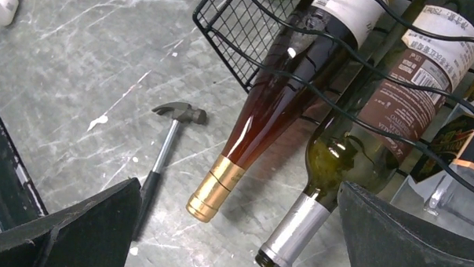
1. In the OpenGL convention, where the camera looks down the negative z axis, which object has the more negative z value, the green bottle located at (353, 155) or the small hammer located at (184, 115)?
the small hammer
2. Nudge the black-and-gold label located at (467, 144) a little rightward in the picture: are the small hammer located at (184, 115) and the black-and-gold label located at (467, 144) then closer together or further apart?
further apart
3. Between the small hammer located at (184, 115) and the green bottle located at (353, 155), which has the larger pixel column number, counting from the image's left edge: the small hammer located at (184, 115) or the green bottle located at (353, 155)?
the green bottle
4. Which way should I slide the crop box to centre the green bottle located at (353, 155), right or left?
right
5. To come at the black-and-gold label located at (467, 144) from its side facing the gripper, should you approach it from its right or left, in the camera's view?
left
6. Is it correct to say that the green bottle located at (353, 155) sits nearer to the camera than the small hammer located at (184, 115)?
yes
